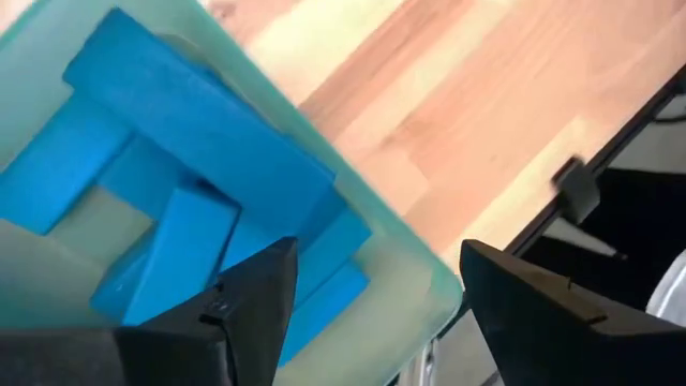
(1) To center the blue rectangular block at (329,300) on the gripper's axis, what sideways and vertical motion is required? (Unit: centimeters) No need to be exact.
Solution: left 2 centimetres, down 7 centimetres
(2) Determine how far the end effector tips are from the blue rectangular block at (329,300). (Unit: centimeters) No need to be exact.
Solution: about 10 centimetres
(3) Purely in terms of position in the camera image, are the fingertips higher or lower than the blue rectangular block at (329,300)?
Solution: higher
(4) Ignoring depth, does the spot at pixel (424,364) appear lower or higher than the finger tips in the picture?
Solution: lower
